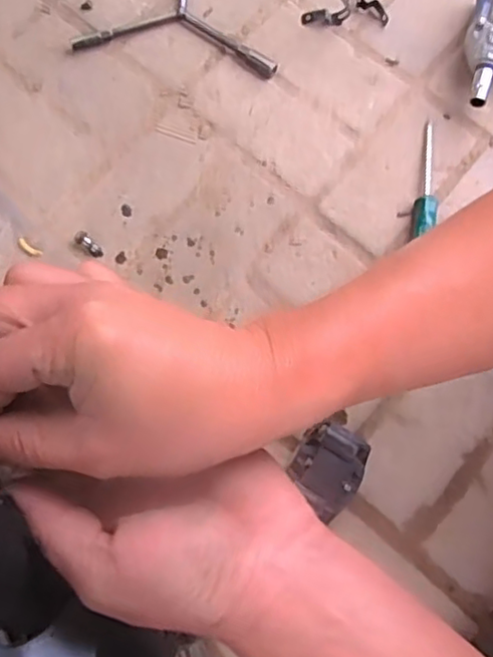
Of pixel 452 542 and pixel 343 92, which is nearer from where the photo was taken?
pixel 452 542

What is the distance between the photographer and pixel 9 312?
0.819ft

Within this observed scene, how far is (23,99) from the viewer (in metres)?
0.727

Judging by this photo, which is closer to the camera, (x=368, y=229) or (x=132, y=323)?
(x=132, y=323)

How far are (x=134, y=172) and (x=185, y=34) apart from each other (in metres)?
0.185

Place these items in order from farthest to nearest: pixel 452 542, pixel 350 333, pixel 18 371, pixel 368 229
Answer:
1. pixel 368 229
2. pixel 452 542
3. pixel 350 333
4. pixel 18 371

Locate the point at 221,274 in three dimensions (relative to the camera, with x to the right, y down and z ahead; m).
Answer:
(-0.027, -0.060, 0.690)

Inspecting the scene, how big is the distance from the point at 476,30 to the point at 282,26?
0.219 metres

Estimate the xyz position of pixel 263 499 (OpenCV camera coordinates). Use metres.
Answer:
(0.006, 0.065, 0.257)

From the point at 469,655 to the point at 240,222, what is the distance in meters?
0.516

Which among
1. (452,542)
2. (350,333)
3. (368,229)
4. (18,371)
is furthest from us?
(368,229)

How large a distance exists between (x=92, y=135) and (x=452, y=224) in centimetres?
53.1

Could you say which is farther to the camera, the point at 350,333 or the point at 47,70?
the point at 47,70

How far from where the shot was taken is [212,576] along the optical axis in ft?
0.781

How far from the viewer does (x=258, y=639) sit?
0.238 metres

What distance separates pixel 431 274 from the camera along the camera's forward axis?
0.272 metres

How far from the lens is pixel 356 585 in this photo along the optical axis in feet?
0.818

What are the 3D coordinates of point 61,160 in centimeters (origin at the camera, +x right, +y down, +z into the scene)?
(-20.6, -18.8, 70.8)

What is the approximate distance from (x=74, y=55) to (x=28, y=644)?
65.5 centimetres

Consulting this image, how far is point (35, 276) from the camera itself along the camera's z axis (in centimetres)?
26.8

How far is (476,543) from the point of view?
2.063 feet

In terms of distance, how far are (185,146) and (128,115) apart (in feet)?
0.250

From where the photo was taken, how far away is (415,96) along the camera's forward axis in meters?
0.730
